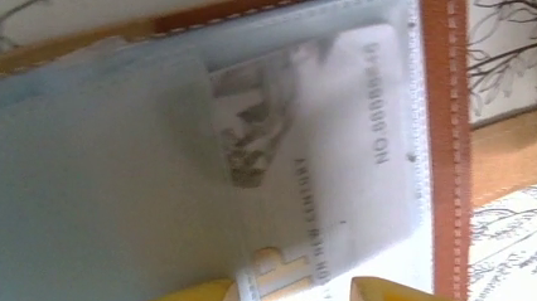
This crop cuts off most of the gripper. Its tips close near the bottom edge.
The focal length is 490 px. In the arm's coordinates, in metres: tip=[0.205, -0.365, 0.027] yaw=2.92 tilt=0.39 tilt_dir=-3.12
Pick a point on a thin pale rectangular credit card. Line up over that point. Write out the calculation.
Thin pale rectangular credit card: pixel (353, 142)
Spot straight below the gripper: (283, 284)
Error right in the image ≈ 0.015 m
Error up in the image ≈ 0.028 m
Image right, in the arm's axes = (cos(yaw), sin(yaw)) = (cos(2.92), sin(2.92)) = (-0.976, 0.220)
Image up, in the arm's axes = (-sin(yaw), cos(yaw)) = (-0.220, -0.976)
Move = error right · image right + error up · image up = 0.015 · (-0.976, 0.220) + 0.028 · (-0.220, -0.976) = (-0.021, -0.024) m
New position = tip + move = (0.205, -0.365) + (-0.021, -0.024) = (0.184, -0.389) m
Length of the move = √((-0.021)² + (-0.024)²) = 0.032 m
Lined up to begin with (within 0.02 m)? 0.032 ≥ 0.02, so no
